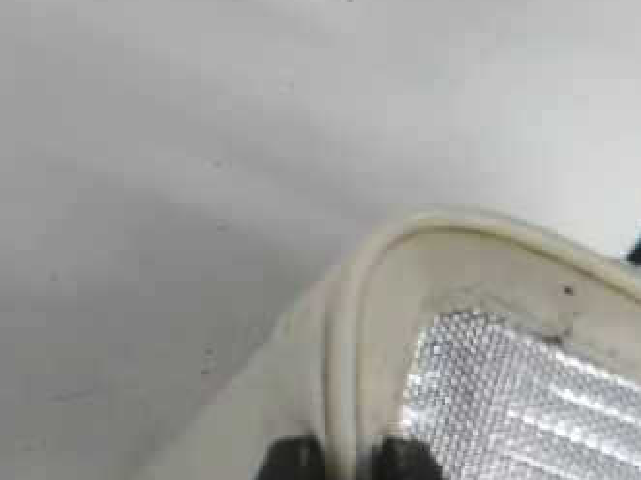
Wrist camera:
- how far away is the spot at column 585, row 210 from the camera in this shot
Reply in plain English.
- The camera sees the spot at column 585, row 210 at a depth of 305mm.
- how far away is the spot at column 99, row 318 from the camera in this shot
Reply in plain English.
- The camera sees the spot at column 99, row 318 at a depth of 249mm.
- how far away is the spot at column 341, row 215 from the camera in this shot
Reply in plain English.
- The camera sees the spot at column 341, row 215 at a depth of 278mm.
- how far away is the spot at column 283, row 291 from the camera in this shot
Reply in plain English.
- The camera sees the spot at column 283, row 291 at a depth of 266mm.
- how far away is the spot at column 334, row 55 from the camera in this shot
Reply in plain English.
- The camera sees the spot at column 334, row 55 at a depth of 294mm.
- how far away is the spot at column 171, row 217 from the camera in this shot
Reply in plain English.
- The camera sees the spot at column 171, row 217 at a depth of 263mm.
